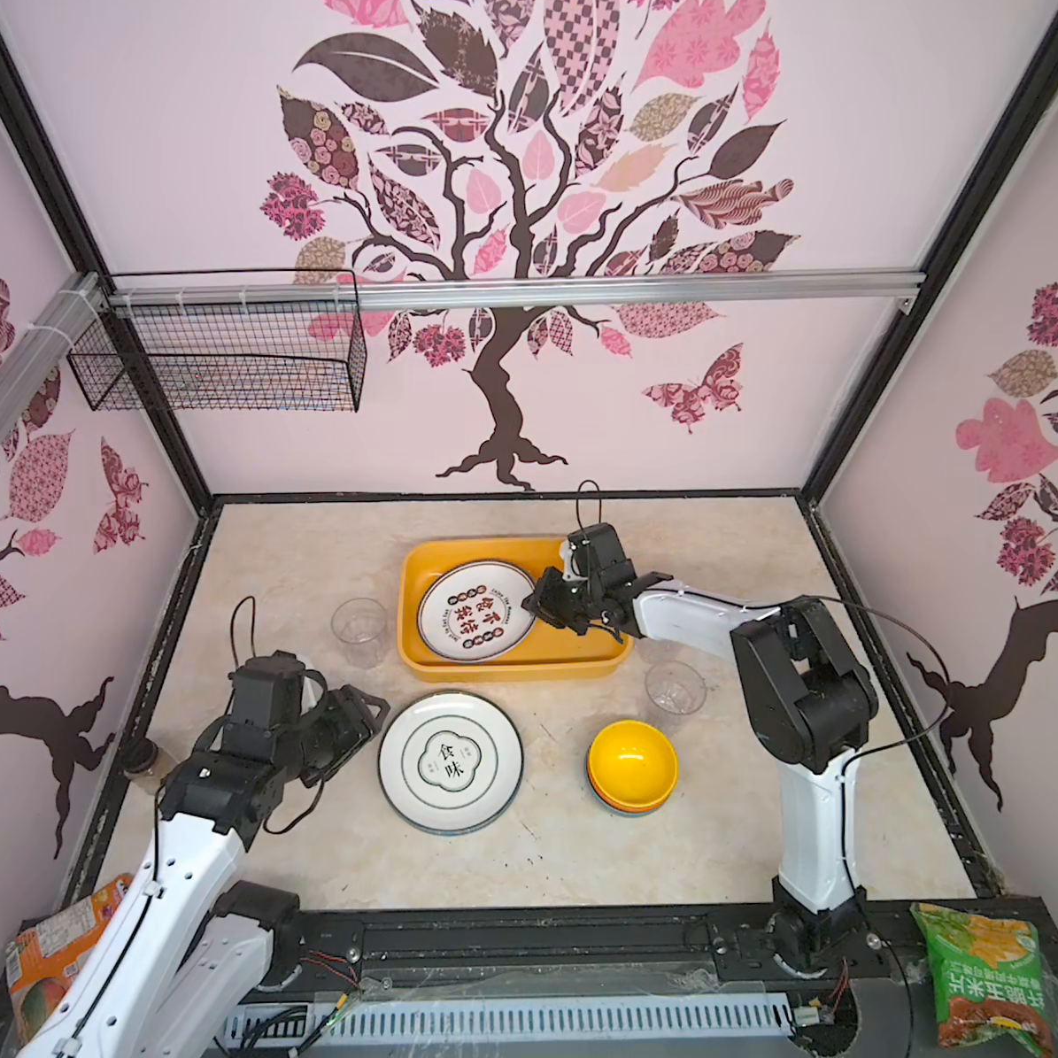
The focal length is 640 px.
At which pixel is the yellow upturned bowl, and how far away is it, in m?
(632, 768), 0.873 m
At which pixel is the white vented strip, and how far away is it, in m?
(226, 1023), 0.721 m
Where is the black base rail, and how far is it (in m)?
(722, 948), 0.755 m
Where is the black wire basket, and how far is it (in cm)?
(131, 359), 98.8 cm
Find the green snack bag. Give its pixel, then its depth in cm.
(990, 984), 70.2 cm
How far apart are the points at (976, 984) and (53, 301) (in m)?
1.371
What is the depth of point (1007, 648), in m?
0.831
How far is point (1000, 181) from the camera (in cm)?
81.4
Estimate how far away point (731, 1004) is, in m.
0.726
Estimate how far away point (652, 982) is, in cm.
74.1
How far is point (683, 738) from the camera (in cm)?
93.3
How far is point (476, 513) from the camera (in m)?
1.219
